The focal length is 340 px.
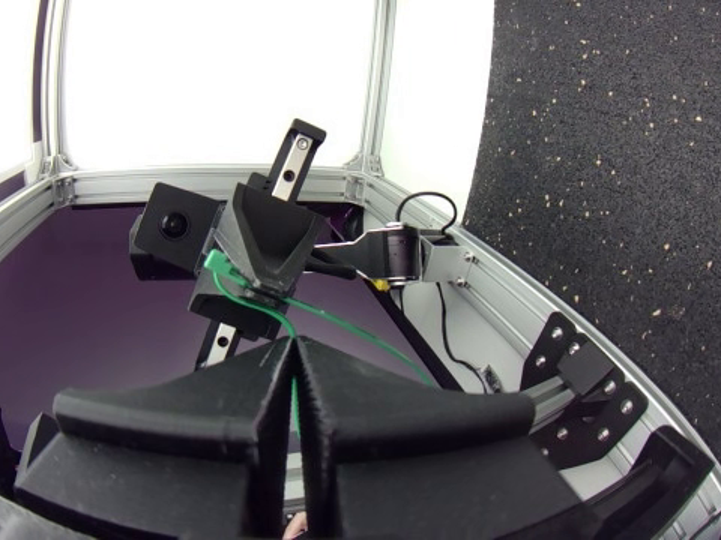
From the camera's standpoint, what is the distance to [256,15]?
56.5 cm

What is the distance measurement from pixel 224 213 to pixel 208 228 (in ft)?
0.139

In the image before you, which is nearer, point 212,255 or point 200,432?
point 200,432

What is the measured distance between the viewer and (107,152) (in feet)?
1.879

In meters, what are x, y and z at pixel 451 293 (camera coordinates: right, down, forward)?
(0.155, 0.040, 0.567)

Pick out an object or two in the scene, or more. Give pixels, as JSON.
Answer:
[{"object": "thin green strap", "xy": [343, 318]}]

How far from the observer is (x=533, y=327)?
36.5 centimetres

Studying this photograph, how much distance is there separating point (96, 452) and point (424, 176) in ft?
2.124

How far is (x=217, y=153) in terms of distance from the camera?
0.685m

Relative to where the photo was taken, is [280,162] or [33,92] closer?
[280,162]

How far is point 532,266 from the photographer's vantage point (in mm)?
392

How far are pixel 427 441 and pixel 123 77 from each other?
2.677 feet

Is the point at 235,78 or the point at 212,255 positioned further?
the point at 235,78

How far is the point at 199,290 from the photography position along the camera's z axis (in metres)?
0.148

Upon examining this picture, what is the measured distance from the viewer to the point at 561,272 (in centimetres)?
35.0

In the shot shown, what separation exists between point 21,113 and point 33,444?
0.702 m

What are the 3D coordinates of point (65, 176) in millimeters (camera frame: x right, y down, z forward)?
(-624, -200, 509)

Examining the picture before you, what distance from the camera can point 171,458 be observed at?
1.36 inches
